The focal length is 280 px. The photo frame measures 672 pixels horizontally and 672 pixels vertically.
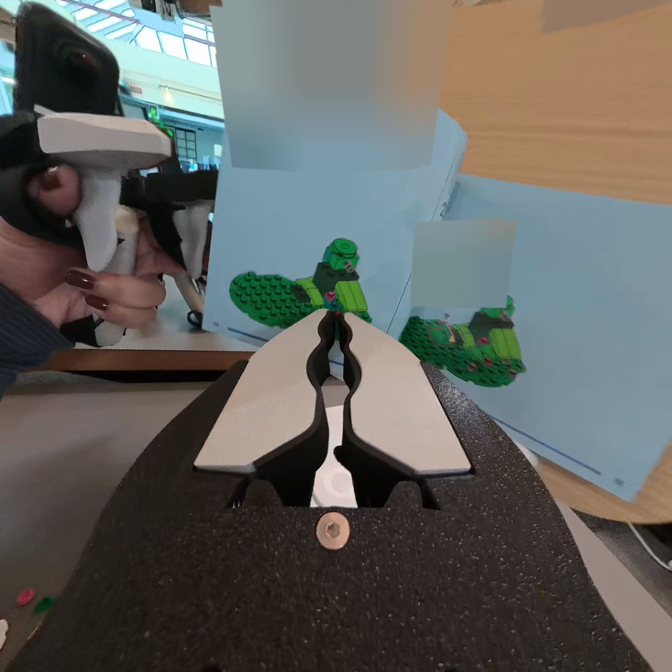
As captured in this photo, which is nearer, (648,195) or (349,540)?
(349,540)

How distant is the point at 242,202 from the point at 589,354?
0.186 m

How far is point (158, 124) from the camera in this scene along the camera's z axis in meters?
4.910

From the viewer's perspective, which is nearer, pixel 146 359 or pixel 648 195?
pixel 648 195

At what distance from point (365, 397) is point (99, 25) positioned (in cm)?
725.4

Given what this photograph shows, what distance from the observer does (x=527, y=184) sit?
14.8cm

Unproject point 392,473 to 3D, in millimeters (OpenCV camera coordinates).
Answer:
(13, 32, 65)

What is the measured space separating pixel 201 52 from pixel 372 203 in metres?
6.863

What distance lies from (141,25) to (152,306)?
687.8cm

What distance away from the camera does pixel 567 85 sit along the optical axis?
140mm

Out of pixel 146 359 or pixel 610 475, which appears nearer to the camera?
pixel 610 475

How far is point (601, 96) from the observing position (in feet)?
0.437

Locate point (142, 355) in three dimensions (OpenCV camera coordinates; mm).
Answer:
(-251, 26, 365)

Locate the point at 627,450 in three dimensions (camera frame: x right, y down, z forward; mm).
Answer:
(135, 53, 131)

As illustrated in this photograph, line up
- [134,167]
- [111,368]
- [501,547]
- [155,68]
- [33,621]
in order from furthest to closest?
[155,68], [111,368], [33,621], [134,167], [501,547]

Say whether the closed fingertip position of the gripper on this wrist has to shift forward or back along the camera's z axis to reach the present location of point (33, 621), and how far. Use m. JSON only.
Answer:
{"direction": "forward", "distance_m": 0.036}

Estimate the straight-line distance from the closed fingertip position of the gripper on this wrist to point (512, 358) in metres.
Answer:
0.097

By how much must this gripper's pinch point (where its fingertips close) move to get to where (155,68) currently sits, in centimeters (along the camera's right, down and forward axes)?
(-288.7, -427.0, 436.7)

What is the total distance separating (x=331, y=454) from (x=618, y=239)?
0.289 m

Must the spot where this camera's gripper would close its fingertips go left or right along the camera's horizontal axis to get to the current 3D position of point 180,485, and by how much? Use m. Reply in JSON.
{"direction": "left", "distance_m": 0.033}

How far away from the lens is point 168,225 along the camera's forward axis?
0.178 meters

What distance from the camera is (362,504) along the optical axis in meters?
0.262

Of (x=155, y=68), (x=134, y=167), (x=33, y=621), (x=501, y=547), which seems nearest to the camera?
(x=501, y=547)

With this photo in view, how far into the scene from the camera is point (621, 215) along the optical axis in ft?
0.426

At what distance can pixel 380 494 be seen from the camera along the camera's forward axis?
2.80 inches

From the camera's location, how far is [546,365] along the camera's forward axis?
0.473ft

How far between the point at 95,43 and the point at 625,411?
1.166ft
